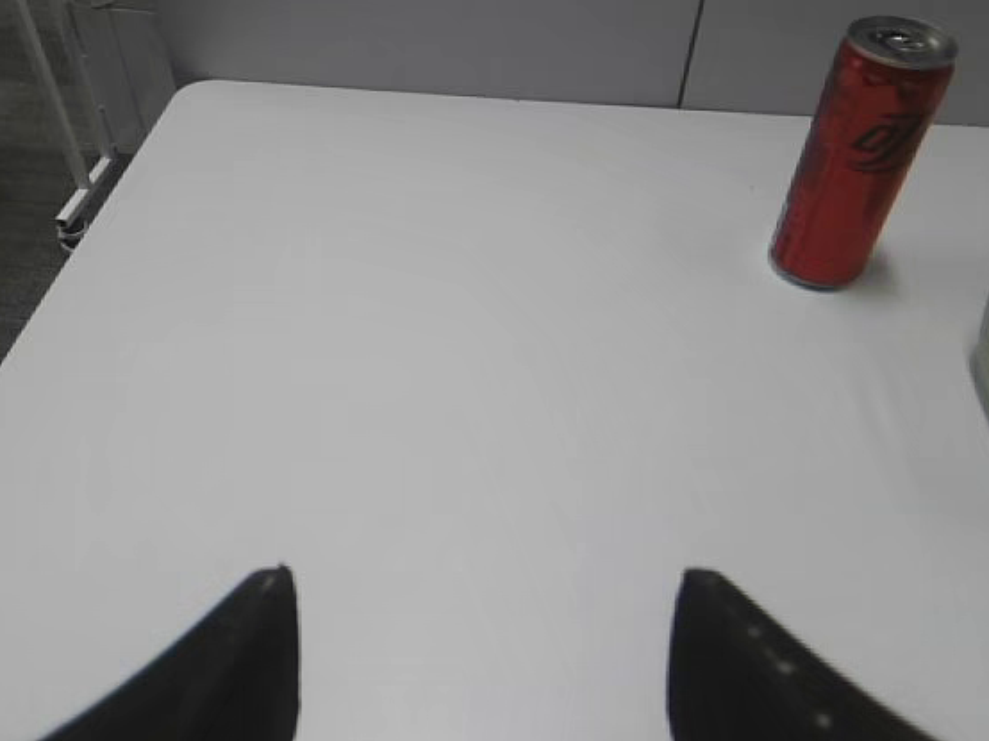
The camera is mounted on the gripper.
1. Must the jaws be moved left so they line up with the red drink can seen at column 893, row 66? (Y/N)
N.
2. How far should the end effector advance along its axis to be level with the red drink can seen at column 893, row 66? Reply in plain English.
Measured along the approach axis, the fingertips are short of the red drink can seen at column 893, row 66 by 35.8cm.
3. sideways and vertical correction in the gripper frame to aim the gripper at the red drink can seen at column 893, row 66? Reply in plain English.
To center the red drink can seen at column 893, row 66 on the tool axis, the gripper moves 20.2cm right and 7.5cm up.
